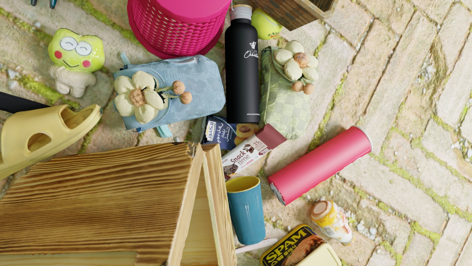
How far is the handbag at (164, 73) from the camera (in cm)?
59.1
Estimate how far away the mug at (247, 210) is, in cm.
68.1
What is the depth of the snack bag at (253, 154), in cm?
65.1
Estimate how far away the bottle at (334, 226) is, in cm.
73.5
